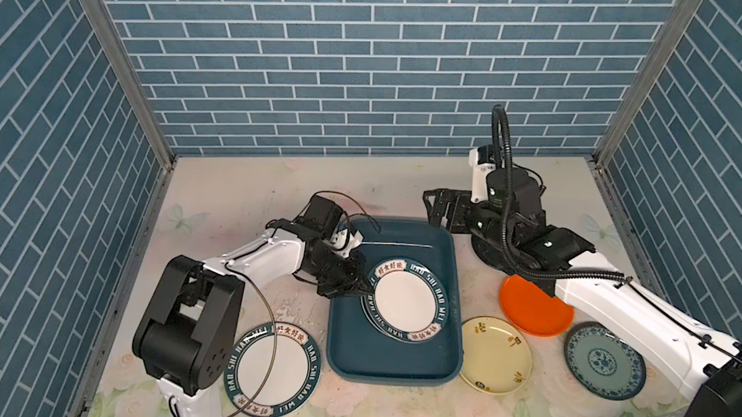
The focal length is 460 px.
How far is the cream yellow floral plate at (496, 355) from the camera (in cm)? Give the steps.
Physical span ≈ 15.5 cm
Endpoints: (496, 315), (496, 395)
Apparent span = 395 - 315 = 80 px
Distance from the camera = focal length × physical span / apparent span = 460 × 15.5 / 80 = 89.1 cm
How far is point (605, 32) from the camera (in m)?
1.01
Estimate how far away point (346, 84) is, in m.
1.11
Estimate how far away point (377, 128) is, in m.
1.22
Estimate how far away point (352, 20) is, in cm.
97.9
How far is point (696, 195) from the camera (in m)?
0.92
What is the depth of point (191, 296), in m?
0.55
